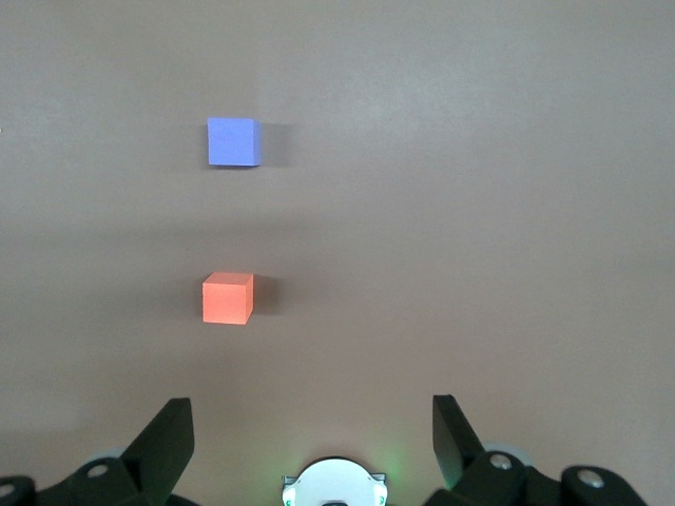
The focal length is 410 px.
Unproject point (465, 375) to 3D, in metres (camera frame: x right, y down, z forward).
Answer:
(0.214, 0.206, 0.693)

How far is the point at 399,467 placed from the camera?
736mm

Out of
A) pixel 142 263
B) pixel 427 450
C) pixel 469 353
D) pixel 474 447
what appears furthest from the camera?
pixel 427 450

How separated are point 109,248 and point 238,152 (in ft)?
0.892

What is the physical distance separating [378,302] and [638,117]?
0.473 m

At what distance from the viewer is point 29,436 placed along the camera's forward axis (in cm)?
70.4

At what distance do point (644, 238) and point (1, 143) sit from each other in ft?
3.224

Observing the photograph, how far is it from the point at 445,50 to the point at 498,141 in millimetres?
151

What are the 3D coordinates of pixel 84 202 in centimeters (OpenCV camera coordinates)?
(-38.4, -7.8, 60.9)

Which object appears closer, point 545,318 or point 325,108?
point 325,108

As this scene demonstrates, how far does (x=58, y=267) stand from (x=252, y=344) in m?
0.325

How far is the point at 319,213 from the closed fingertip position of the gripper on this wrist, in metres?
0.473

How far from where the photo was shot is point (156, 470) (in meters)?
0.121

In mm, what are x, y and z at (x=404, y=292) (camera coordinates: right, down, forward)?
(103, 61, 654)

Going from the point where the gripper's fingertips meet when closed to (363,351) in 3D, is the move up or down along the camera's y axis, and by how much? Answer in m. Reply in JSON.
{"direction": "down", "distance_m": 0.101}

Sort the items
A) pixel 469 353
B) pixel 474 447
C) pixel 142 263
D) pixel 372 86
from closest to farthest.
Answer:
1. pixel 474 447
2. pixel 372 86
3. pixel 142 263
4. pixel 469 353

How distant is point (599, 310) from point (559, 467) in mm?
310

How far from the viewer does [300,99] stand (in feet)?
1.900

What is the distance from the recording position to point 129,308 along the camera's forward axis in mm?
651

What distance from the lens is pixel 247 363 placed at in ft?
2.226

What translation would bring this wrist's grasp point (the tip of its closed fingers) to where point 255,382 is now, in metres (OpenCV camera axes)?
(-0.132, 0.156, 0.524)

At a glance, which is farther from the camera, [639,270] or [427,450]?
[427,450]

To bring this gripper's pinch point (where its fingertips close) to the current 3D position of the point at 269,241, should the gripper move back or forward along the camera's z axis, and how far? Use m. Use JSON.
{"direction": "forward", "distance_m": 0.465}

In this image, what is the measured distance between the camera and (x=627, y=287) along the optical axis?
2.161 feet

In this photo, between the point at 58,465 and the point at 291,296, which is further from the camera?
the point at 58,465

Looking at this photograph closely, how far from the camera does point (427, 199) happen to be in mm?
618

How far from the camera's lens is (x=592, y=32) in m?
0.565
